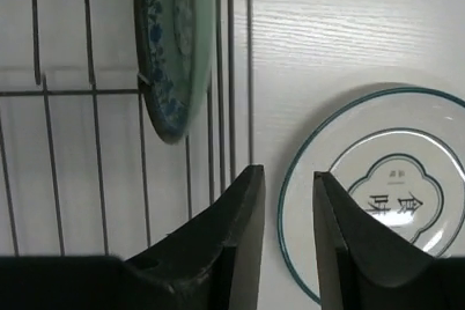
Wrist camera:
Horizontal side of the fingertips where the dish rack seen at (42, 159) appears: left
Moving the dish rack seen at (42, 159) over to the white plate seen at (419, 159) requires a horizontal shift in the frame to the right.
